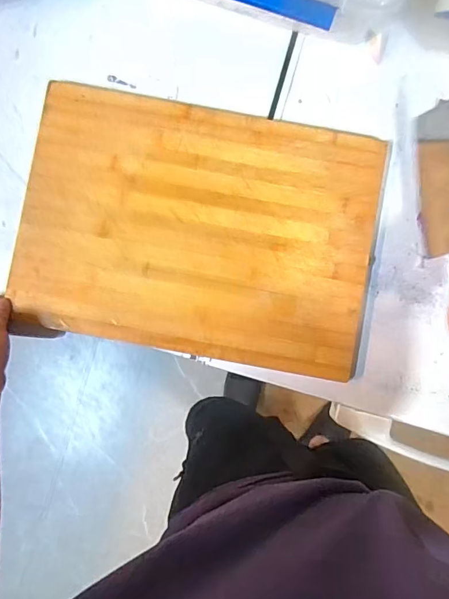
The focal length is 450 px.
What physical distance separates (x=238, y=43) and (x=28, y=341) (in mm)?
1108

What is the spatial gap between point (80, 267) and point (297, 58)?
40.8 centimetres

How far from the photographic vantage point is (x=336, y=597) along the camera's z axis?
0.264 m

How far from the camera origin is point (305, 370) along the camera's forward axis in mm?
576

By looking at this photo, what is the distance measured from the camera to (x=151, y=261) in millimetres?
593

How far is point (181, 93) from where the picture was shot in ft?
2.058

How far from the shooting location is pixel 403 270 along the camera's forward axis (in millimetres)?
602

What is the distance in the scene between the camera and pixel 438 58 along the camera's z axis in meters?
0.638

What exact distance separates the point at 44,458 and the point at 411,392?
1.218m

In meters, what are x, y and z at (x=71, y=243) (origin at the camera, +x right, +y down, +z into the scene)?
(-0.199, -0.073, 0.586)

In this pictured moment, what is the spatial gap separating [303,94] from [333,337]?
335 millimetres

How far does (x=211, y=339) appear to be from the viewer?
0.586 meters

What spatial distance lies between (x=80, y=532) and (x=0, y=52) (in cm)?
133.2

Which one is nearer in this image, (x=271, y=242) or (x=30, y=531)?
(x=271, y=242)

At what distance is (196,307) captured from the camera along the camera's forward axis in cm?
59.0

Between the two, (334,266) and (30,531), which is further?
(30,531)

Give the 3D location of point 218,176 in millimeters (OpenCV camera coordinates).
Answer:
(-8, -163, 594)

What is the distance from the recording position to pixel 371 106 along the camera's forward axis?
2.060 ft

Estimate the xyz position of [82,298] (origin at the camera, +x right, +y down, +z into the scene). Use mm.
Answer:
(-180, -2, 575)

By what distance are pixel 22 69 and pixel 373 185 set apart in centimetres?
50.5

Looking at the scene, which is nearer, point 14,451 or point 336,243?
point 336,243
